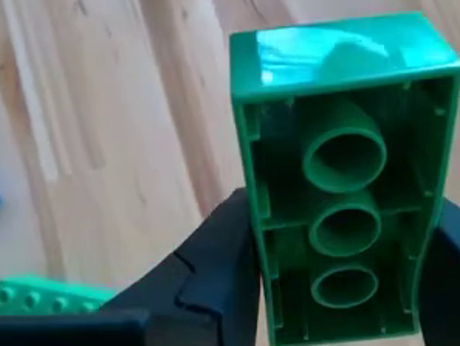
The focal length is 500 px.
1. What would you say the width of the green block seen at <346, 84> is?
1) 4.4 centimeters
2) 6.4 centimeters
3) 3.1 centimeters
3
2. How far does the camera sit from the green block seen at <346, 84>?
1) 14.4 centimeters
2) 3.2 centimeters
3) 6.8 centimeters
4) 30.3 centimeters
3
